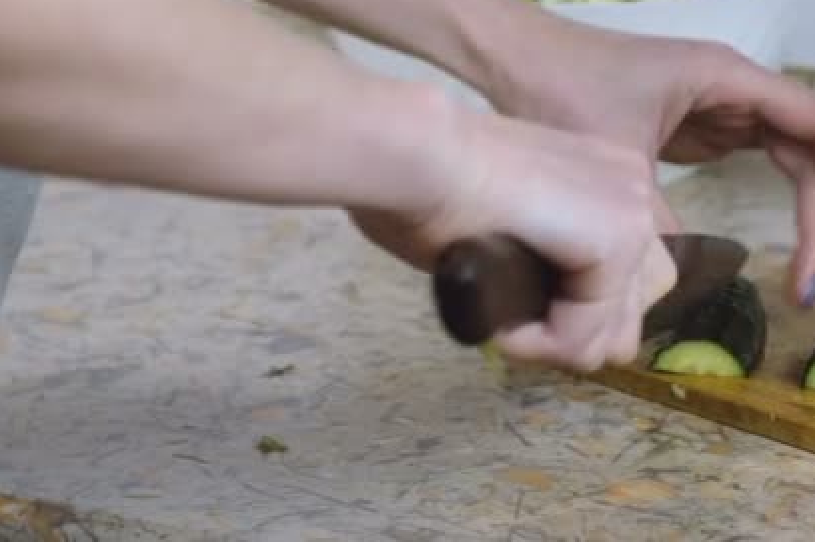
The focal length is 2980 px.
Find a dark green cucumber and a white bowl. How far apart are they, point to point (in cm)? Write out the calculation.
Dark green cucumber: at (717, 335), depth ≈ 137.7 cm
White bowl: at (641, 17), depth ≈ 154.0 cm
Gap in the image plane ≈ 15.9 cm
Depth gap = 154.0 - 137.7 = 16.3 cm
Straight-line distance = √(gap in the image plane² + depth gap²) = √(15.9² + 16.3²) = 22.8 cm
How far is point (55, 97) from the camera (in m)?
0.946
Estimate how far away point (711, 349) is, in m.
1.363
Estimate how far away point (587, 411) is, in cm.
134.5
